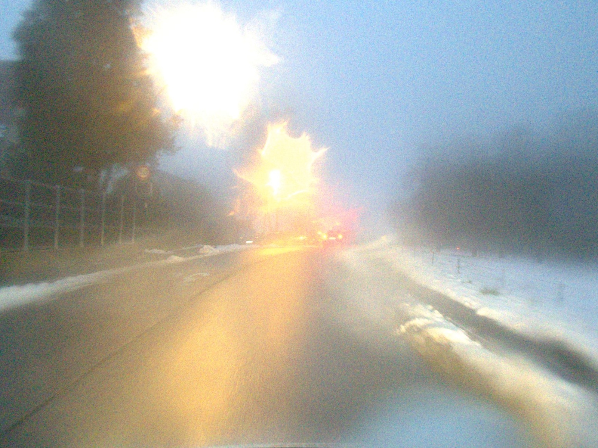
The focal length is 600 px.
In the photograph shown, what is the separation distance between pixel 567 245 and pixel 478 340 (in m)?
32.8

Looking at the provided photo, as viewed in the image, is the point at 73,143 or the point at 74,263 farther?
the point at 73,143

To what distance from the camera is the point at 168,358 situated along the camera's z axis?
6807 mm

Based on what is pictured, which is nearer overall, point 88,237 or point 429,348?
point 429,348

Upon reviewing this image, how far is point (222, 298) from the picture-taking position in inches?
485

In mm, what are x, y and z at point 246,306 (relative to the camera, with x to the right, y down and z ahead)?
(-945, 1423, 10916)

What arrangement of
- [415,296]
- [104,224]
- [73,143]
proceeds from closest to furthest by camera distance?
[415,296] < [104,224] < [73,143]

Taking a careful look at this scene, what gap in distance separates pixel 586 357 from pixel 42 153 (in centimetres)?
2167

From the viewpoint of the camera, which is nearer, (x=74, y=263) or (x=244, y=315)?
(x=244, y=315)

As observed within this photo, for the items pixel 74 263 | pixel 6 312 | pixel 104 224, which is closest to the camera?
pixel 6 312

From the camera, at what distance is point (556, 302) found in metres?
9.88

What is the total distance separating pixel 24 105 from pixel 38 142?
1.56m

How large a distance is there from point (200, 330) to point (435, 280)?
7.02m

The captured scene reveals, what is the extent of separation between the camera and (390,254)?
25.1 metres

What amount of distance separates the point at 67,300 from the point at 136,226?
48.0 feet

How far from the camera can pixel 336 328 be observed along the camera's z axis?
8691mm

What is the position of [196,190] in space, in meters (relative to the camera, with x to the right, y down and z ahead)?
(-7.95, -2.43, 46.37)

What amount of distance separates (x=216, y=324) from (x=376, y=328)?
91.6 inches

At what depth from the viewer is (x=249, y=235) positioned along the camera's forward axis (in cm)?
5024

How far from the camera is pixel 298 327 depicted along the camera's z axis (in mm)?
8735

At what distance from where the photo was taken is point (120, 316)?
955 cm

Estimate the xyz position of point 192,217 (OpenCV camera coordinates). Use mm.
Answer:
(-8200, -508, 46125)

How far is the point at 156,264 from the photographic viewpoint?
21298 millimetres
